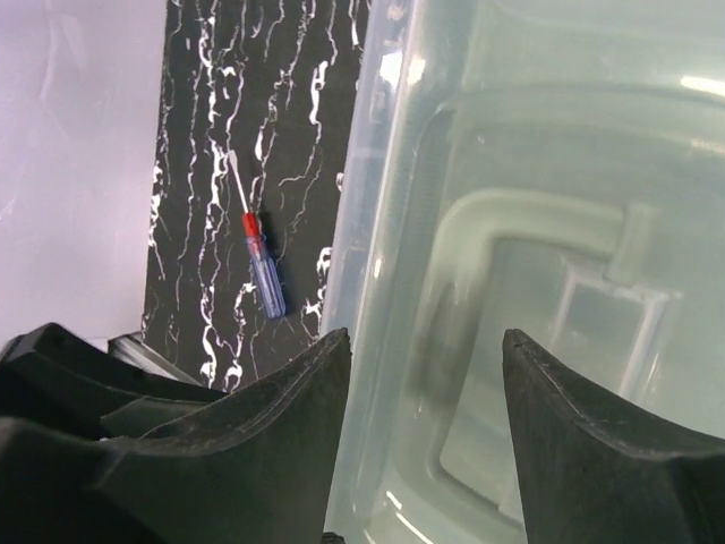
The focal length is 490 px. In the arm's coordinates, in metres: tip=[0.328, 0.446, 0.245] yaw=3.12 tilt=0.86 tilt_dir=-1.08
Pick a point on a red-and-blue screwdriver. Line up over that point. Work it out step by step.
Red-and-blue screwdriver: at (262, 263)
Spot straight below the gripper: (494, 294)
Error right in the image ≈ -0.287 m
Error up in the image ≈ -0.018 m (measured in the arm's xy plane; from this camera angle, the point appears above the landing spot)
Image right, in the arm's axes = (cos(yaw), sin(yaw)) = (cos(3.12), sin(3.12)) = (-1.000, 0.022)
Image up, in the arm's axes = (-sin(yaw), cos(yaw)) = (-0.022, -1.000)
Move = error right × image right + error up × image up = -0.287 × (-1.000, 0.022) + (-0.018) × (-0.022, -1.000) = (0.287, 0.012) m
Target = tip + move = (0.328, 0.446) + (0.287, 0.012) = (0.615, 0.458) m
Distance to move = √(0.287² + 0.012²) = 0.287 m
Lined up before the move (within 0.02 m)? 0.287 ≥ 0.02, so no
